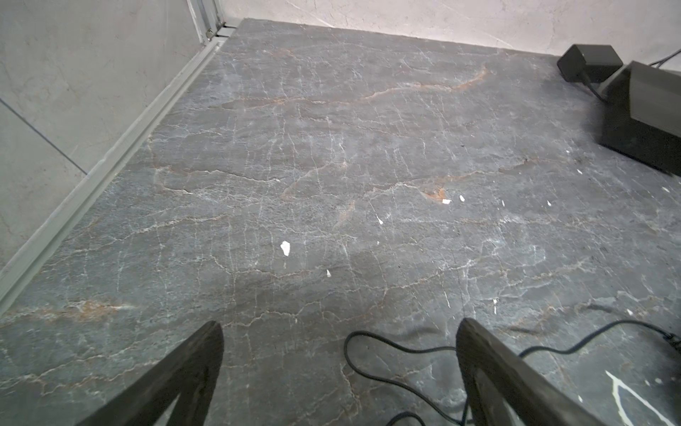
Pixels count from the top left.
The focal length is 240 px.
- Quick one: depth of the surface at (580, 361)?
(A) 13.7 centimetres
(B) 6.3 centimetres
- (A)
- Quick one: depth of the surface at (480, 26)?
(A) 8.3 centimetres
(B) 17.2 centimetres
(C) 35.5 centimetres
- (C)
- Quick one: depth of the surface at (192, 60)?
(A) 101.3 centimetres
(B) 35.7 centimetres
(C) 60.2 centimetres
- (B)
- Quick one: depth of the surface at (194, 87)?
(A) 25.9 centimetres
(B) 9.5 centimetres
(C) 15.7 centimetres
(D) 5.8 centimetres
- (A)
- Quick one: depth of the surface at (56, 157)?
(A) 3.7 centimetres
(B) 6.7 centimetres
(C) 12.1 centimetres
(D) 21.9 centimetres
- (D)
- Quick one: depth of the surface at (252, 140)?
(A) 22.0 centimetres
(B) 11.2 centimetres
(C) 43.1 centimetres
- (A)
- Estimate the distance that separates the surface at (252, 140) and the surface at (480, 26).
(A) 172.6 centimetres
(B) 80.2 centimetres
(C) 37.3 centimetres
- (C)
